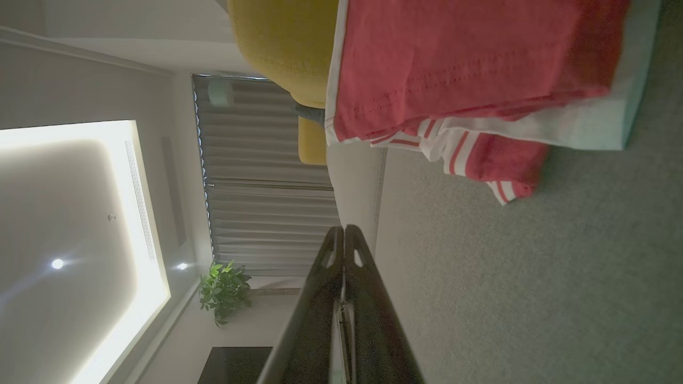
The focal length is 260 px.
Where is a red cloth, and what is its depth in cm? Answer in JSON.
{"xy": [446, 57], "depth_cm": 11.1}
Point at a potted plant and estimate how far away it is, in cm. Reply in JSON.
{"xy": [224, 287], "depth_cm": 348.8}
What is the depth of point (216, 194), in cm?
395.8
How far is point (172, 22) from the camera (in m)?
1.537
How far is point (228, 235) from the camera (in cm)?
418.9
